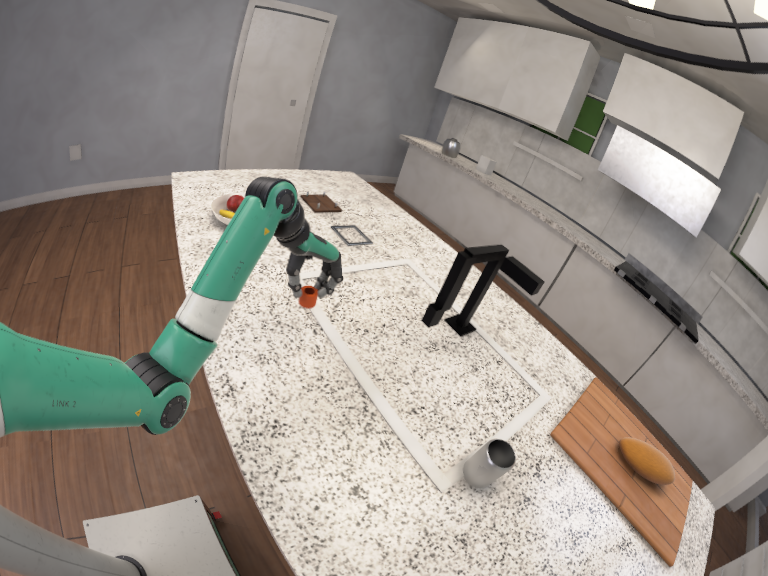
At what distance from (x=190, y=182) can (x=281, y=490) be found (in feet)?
4.655

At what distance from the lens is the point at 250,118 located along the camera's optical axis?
3.201 m

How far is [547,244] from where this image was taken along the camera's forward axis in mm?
3015

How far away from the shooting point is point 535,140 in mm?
3441

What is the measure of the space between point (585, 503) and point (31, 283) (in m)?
3.380

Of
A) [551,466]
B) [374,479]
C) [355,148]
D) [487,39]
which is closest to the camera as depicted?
[374,479]

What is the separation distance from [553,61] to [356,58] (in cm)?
245.7

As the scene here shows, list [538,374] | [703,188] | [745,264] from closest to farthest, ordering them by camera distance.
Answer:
[538,374] < [703,188] < [745,264]

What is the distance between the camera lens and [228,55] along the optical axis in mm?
2630

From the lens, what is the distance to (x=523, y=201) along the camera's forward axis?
3.051m

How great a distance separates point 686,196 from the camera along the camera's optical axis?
1745 millimetres

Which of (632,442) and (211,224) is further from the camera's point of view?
(211,224)

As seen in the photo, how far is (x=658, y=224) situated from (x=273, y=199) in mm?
3680

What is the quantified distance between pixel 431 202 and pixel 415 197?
32.0 centimetres

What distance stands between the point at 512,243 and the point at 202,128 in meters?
3.802

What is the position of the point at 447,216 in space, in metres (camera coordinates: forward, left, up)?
(4.027, -0.817, 0.920)

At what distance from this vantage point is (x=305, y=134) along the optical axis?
12.435ft

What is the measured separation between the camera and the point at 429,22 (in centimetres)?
356.5

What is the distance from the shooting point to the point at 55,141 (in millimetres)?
1905

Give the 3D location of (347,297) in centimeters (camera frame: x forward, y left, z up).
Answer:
(96.8, 11.0, -2.9)

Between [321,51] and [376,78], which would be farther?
[376,78]

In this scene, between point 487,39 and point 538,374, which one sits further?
point 487,39

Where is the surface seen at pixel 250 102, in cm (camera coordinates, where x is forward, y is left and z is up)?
(307.0, 153.8, 213.8)
